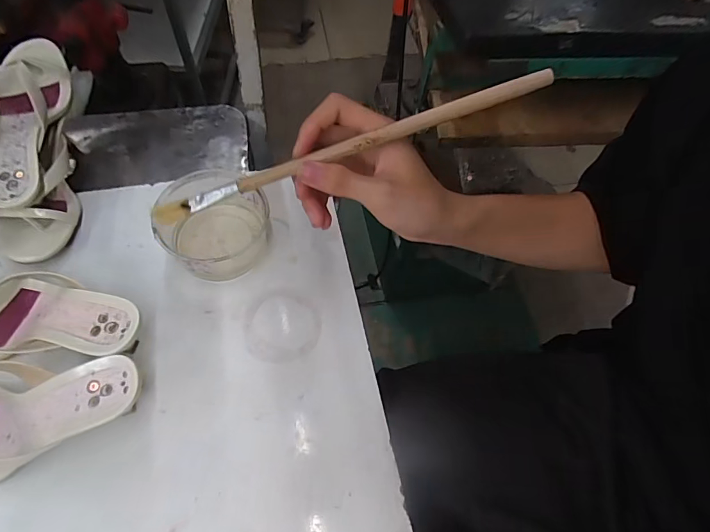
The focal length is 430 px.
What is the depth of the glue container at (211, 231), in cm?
47.4
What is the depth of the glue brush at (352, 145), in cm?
27.4
